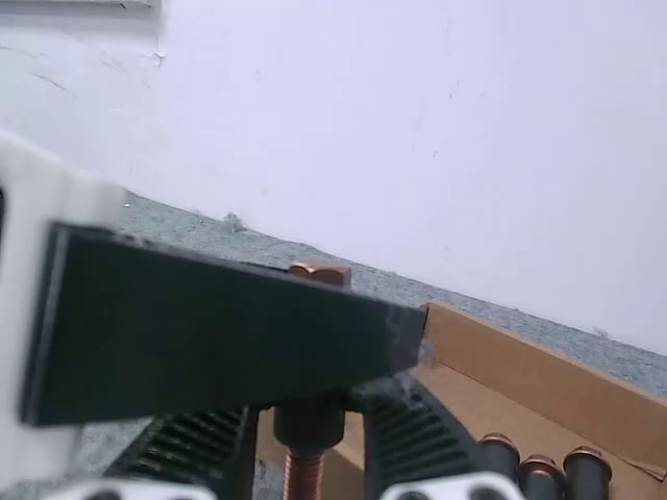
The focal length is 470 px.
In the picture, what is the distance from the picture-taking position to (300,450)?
0.115m

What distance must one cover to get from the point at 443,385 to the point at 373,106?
0.940 feet

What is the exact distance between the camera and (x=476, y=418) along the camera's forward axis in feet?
0.939

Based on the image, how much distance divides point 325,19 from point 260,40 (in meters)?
0.084

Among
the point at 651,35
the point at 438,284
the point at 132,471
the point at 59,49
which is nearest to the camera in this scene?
the point at 132,471

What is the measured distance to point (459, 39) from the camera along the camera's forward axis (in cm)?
42.2

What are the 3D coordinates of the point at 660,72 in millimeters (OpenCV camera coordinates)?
(253, -133, 359)

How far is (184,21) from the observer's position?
561 mm

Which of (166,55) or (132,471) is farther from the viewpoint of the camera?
(166,55)

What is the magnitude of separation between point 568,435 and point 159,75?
0.582 m

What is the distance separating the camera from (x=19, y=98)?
763mm

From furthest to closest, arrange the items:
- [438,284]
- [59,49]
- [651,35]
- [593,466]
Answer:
[59,49] > [438,284] > [651,35] > [593,466]

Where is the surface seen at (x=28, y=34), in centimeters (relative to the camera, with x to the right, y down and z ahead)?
(-45.0, -31.7, 70.6)

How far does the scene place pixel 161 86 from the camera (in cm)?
60.6

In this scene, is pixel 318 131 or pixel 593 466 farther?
pixel 318 131

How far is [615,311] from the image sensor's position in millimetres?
415

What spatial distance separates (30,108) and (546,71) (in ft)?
2.465

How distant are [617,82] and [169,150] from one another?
1.669 feet

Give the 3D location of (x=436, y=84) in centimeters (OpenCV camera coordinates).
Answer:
(10.0, -15.1, 44.2)

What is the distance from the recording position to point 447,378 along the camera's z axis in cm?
32.2

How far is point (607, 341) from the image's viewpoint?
416mm

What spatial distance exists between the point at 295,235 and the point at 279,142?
111 mm
